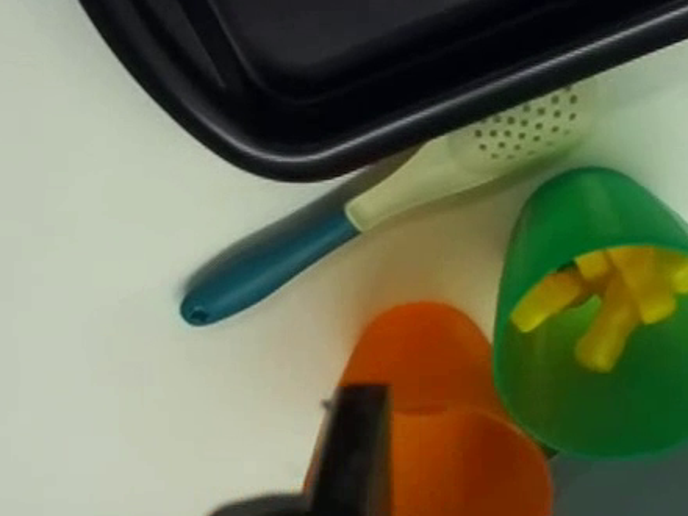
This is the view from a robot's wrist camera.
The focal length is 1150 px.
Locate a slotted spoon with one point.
[296, 250]

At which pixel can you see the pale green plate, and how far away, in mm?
I don't see a pale green plate.

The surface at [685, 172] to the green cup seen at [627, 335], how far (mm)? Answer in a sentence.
The straight-line distance between the surface at [685, 172] and the green cup seen at [627, 335] is 61 mm.

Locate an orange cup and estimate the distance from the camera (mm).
[446, 476], 413 mm

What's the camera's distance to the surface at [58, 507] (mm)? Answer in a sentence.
Relative to the camera, the surface at [58, 507] sits at a depth of 469 mm.

